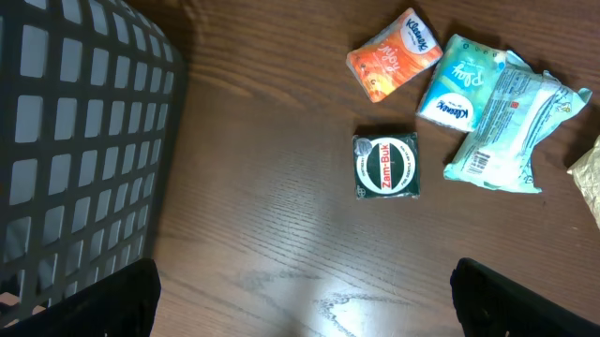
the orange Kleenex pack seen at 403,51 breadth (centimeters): 4.9
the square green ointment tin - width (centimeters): 6.0
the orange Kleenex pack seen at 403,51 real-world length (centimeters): 7.4
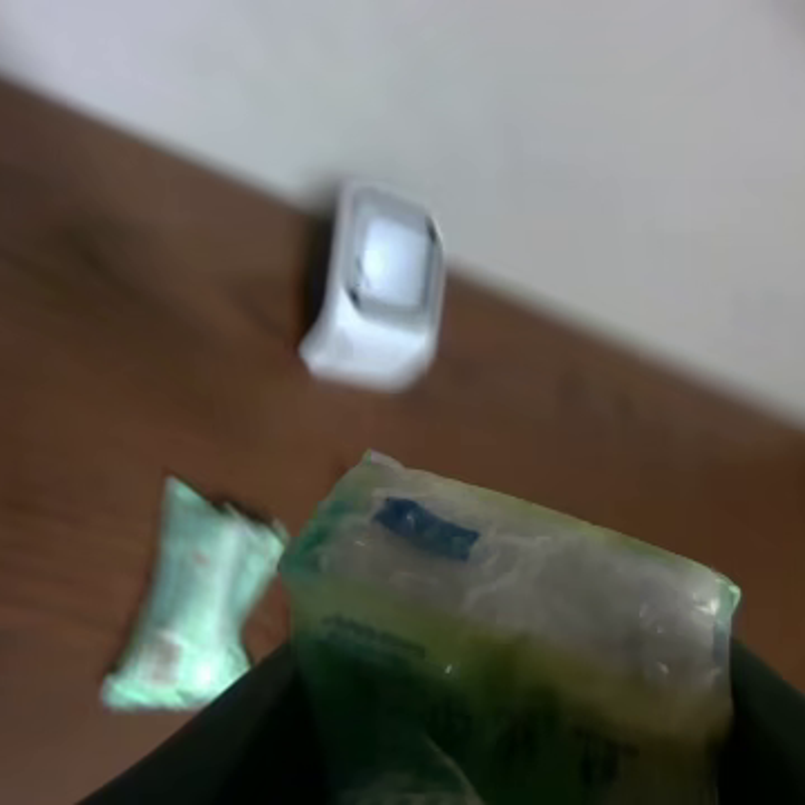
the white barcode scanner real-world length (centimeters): 14.7
